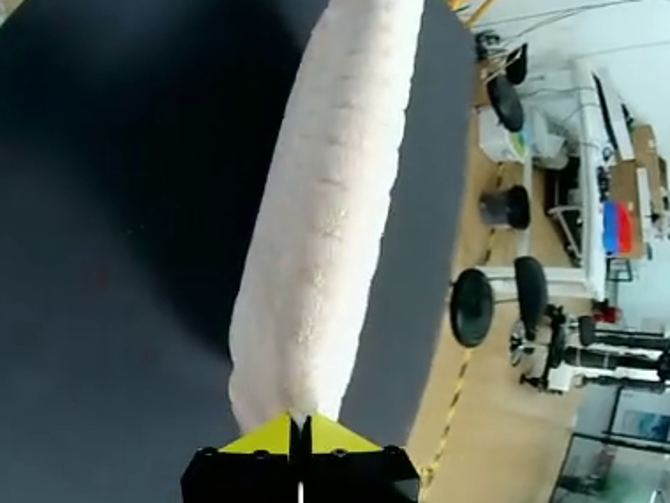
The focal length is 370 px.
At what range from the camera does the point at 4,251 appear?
21.4cm

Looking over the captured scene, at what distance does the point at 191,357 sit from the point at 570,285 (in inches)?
67.61

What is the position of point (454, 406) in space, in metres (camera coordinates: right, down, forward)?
(0.638, 0.794, 1.755)

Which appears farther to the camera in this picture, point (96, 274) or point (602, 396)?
point (602, 396)

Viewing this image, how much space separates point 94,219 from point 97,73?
0.144 m

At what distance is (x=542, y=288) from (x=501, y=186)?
104.0cm

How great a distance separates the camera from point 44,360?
229mm

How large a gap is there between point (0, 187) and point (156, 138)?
15.2cm

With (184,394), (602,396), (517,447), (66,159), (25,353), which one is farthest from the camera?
(602,396)

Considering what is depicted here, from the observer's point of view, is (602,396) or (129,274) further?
(602,396)

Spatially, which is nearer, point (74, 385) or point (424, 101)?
point (74, 385)

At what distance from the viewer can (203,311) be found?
325mm

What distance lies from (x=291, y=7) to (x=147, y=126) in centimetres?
25.8

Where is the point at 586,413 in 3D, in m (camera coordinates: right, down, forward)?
(2.965, 1.759, 3.268)

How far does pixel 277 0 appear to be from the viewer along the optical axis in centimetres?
39.5

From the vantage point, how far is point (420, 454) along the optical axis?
1.591 m

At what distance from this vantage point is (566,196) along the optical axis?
2.443m

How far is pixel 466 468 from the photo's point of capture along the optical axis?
186.4 centimetres

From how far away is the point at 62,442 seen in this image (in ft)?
0.743

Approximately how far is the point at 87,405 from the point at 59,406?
2.7 cm

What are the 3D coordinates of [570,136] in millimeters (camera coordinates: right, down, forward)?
(1704, -862, 2206)

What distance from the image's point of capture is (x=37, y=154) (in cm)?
23.5

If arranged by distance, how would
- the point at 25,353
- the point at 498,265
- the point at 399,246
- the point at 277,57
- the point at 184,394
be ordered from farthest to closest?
the point at 498,265, the point at 399,246, the point at 277,57, the point at 184,394, the point at 25,353
